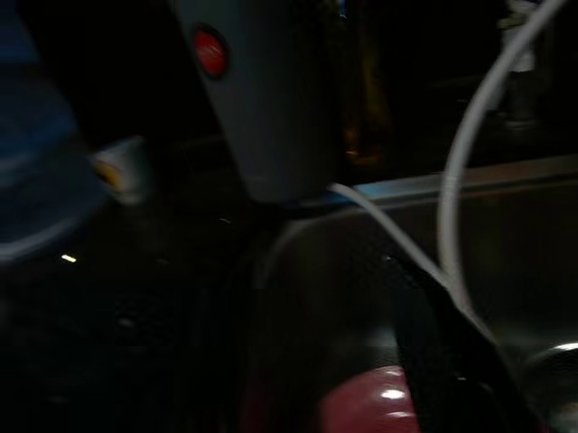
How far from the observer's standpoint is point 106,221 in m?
0.508

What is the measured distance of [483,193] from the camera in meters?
0.343

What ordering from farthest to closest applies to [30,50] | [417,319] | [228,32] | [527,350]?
[30,50] → [527,350] → [228,32] → [417,319]

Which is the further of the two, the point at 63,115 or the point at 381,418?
the point at 63,115

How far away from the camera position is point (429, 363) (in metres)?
0.073

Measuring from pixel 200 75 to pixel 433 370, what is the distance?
349mm

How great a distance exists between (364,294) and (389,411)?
120 millimetres

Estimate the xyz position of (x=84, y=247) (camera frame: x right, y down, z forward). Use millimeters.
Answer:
(-249, 51, 443)

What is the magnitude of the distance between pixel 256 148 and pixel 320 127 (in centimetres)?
6.7

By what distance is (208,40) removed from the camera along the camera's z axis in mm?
324

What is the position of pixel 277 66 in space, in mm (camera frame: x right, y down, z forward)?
(-10, -125, 327)

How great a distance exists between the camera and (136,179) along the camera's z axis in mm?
531

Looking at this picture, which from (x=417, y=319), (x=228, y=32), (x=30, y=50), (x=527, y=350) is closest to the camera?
(x=417, y=319)

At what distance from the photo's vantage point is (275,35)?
0.317 m

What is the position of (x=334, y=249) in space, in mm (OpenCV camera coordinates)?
(49, 46, 389)

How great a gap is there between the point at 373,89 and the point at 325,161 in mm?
88

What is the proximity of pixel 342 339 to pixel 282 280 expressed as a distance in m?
0.120

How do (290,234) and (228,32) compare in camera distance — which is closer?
(228,32)

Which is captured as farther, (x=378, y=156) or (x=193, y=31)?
(x=378, y=156)

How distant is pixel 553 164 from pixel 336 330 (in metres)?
0.270

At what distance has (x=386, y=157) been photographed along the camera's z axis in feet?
1.339

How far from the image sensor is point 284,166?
36.8cm

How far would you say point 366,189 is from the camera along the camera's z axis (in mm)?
390
